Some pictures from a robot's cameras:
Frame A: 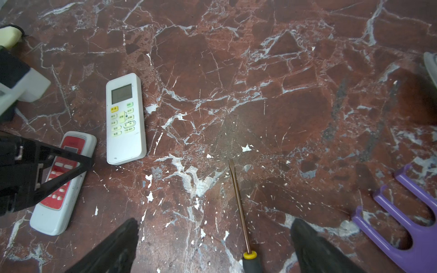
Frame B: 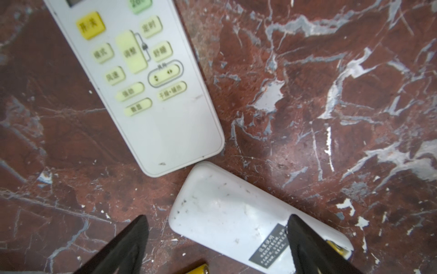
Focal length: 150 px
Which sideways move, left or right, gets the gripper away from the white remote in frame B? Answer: right
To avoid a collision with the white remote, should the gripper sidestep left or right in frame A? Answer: right
